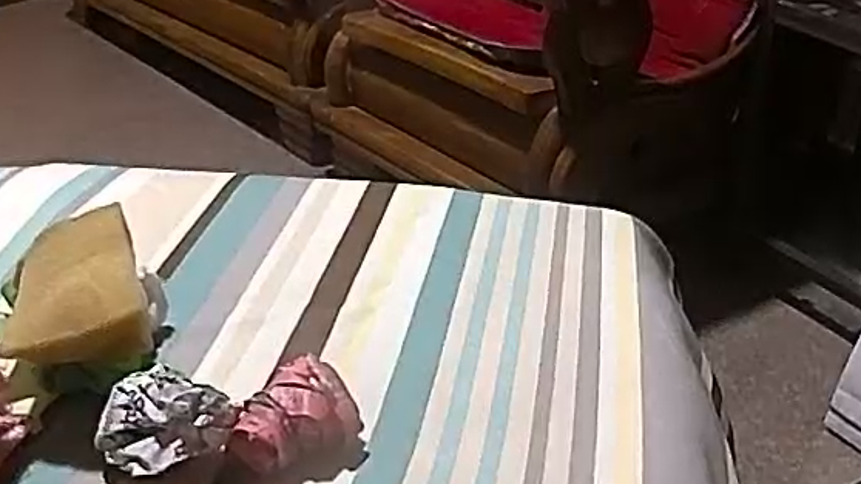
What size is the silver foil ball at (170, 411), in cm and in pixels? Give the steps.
Actual size ≈ 4.3 cm
Opposite edges: (139, 477), (188, 376)
Apparent size = √((188 - 139)² + (477 - 376)²) = 112 px
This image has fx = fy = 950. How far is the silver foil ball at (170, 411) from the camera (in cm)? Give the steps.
Depth = focal length · actual size / apparent size = 950 · 4.3 / 112 = 36.5 cm
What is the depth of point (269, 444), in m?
0.353
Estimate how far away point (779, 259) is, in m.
1.649
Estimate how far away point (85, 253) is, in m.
0.392
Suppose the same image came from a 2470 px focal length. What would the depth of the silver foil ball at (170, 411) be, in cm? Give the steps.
Depth = focal length · actual size / apparent size = 2470 · 4.3 / 112 = 94.8 cm
